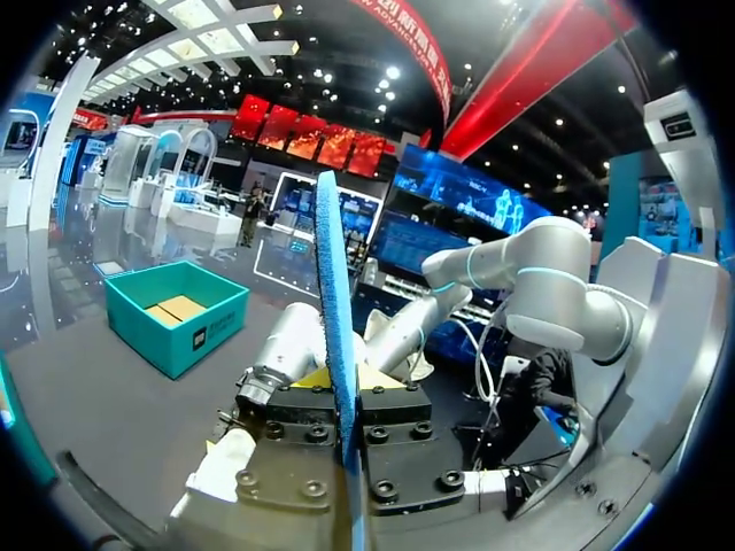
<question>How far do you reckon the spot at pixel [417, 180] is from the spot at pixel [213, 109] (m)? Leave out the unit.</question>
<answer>7.41</answer>
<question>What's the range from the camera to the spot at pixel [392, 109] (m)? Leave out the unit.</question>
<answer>5.04</answer>
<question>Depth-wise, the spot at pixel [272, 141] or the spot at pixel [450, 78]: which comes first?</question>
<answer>spot at pixel [450, 78]</answer>
